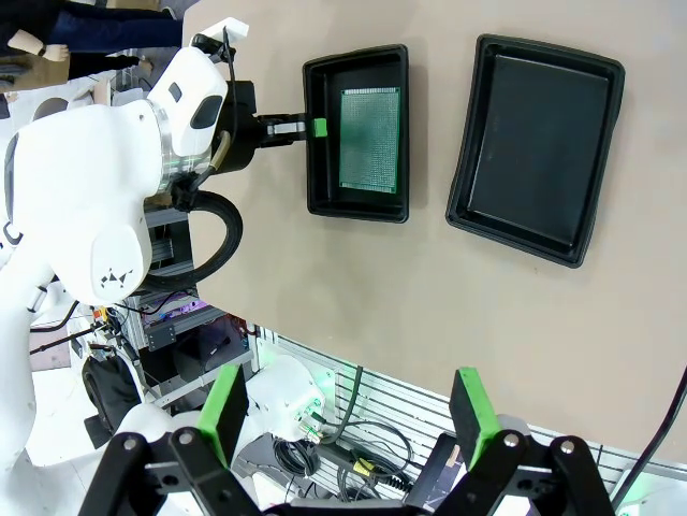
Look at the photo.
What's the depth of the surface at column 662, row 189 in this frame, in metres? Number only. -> 0.253
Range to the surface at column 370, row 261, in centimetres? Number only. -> 47.5
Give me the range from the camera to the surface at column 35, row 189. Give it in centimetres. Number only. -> 20.3
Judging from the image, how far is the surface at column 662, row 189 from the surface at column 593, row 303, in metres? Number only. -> 0.132
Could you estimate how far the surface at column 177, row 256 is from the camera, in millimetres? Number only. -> 2127
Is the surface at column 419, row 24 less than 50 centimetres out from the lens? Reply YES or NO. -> YES
